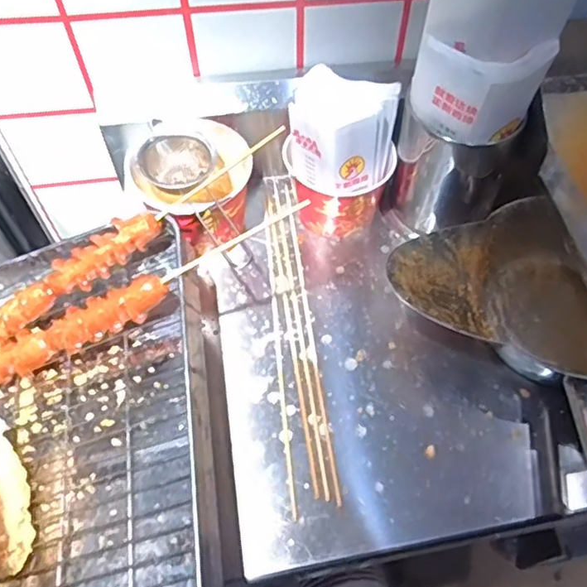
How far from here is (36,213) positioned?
0.785 meters

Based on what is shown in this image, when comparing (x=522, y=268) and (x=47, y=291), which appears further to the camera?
(x=522, y=268)

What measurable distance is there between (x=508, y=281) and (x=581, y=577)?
845 mm

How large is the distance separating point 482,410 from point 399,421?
86 mm

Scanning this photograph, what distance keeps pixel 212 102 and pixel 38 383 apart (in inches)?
13.80

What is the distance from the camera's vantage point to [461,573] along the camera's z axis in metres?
0.907

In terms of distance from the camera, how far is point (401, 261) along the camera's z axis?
57.8cm

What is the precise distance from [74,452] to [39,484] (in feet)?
0.119

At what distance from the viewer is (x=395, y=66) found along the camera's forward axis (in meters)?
0.684

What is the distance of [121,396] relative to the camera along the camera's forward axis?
1.729 feet

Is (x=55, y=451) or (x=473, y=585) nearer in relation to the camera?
(x=55, y=451)

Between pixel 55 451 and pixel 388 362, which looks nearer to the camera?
pixel 55 451

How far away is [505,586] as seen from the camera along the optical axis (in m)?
1.179

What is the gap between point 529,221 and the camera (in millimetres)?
627

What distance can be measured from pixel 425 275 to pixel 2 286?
433 mm

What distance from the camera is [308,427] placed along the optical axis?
0.574 metres

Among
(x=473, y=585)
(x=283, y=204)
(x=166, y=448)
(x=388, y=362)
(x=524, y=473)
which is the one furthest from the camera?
(x=473, y=585)

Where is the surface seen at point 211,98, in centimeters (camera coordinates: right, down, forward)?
(-9.4, -22.6, 67.2)

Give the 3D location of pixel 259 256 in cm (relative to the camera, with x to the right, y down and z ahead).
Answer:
(-3.8, -4.4, 68.1)

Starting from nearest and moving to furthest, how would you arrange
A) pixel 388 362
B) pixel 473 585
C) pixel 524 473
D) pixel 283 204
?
1. pixel 524 473
2. pixel 388 362
3. pixel 283 204
4. pixel 473 585

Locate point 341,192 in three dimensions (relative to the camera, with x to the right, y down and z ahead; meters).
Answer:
(0.053, -0.111, 0.629)

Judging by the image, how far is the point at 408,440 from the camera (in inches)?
22.49

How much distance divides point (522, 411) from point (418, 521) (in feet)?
0.507
